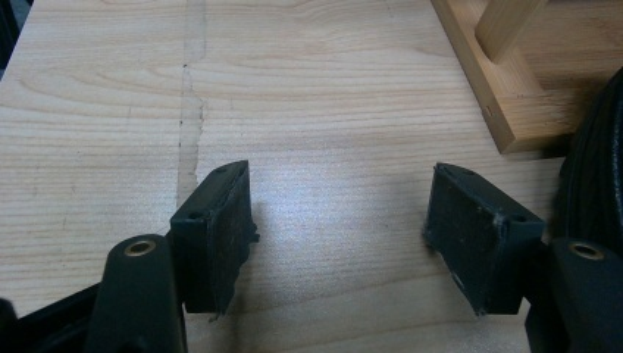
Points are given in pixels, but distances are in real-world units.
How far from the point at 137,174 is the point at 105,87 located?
0.047 meters

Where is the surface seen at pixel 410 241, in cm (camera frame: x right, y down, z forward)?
(3.2, 2.1, 10.3)

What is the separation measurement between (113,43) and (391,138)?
0.131m

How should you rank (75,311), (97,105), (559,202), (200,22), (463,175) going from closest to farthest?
(75,311) → (463,175) → (559,202) → (97,105) → (200,22)

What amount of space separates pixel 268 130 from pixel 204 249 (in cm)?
6.8

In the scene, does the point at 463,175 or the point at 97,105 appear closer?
the point at 463,175

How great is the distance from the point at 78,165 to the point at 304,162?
82 mm

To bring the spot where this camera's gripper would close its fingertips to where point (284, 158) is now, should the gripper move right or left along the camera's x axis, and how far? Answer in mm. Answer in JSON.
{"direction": "left", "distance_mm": 20}

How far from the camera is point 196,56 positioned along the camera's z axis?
0.141m

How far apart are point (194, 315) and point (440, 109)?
0.378 feet

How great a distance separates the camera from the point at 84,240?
0.102m

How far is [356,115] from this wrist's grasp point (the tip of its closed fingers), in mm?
35

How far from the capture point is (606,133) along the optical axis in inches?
3.81

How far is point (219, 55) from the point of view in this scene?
14.2 cm

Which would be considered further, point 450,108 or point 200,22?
point 200,22

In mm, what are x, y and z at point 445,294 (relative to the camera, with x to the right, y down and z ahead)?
(41, 36, 96)

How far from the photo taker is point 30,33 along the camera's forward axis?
14.8 centimetres

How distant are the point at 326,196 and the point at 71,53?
132 mm

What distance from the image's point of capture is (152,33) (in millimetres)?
148

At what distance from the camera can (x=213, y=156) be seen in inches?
4.63

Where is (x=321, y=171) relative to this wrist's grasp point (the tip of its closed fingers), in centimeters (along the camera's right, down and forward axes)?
(-0.6, -0.9, 0.2)

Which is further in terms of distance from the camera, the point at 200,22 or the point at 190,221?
the point at 200,22

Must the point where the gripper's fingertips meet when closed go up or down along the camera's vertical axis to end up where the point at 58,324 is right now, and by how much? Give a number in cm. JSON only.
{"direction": "down", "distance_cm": 1.9}

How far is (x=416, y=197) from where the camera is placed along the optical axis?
11.1cm

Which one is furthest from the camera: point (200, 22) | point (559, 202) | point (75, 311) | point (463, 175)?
point (200, 22)

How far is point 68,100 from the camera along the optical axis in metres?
0.129

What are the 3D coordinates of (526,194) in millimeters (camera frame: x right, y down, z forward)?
(76, 6, 111)
